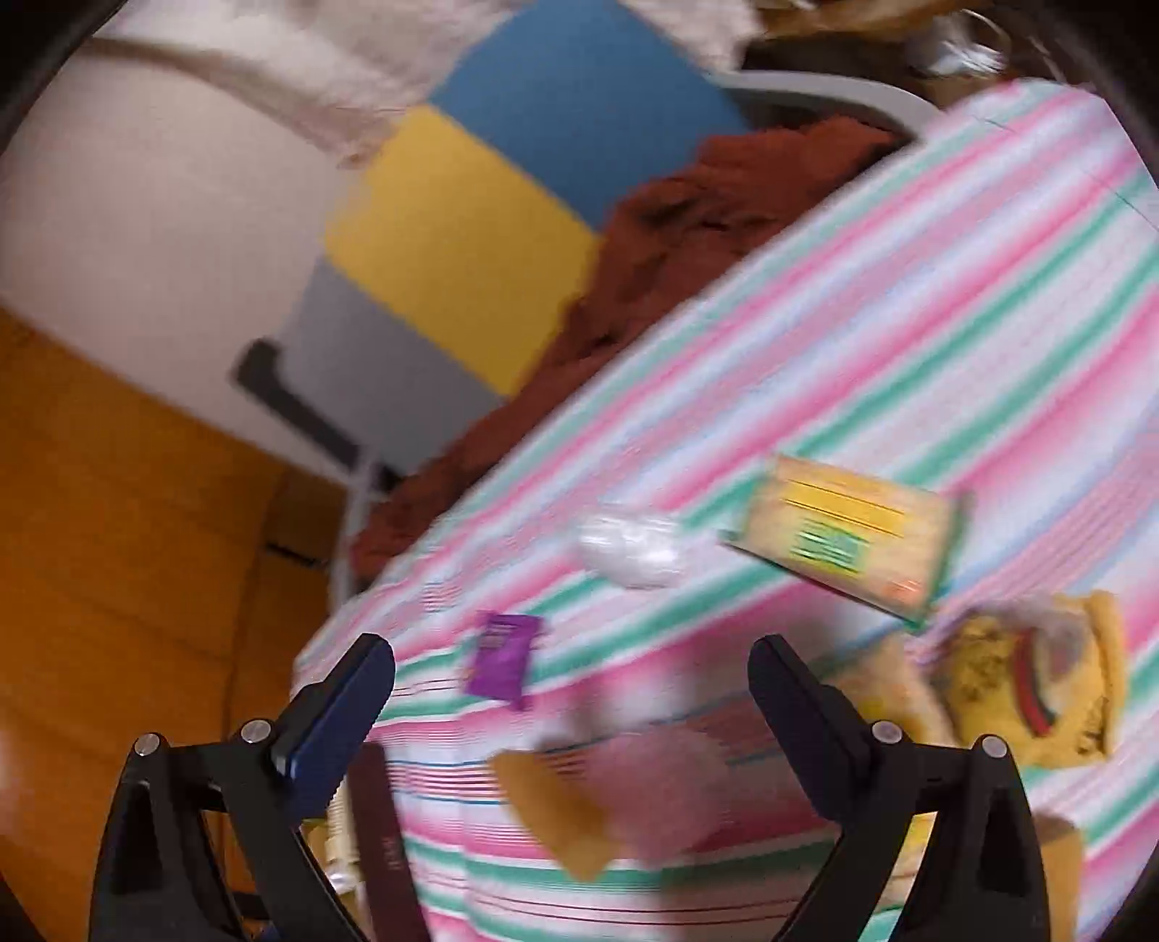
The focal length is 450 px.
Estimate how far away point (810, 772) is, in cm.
7.0
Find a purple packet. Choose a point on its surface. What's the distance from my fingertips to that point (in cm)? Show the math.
Where the fingertips would meet: pixel (573, 630), depth ≈ 12.9 cm
Purple packet: pixel (497, 675), depth ≈ 27.7 cm
Ahead = object depth - fingertip depth = 27.7 - 12.9 = 14.8 cm
Right of the fingertips ≈ -4.8 cm
Down from the fingertips ≈ 7.4 cm
Total distance = √(ahead² + right² + down²) = √(14.8² + (-4.8)² + 7.4²) = 17.2 cm
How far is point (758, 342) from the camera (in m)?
0.246
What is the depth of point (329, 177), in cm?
72.2
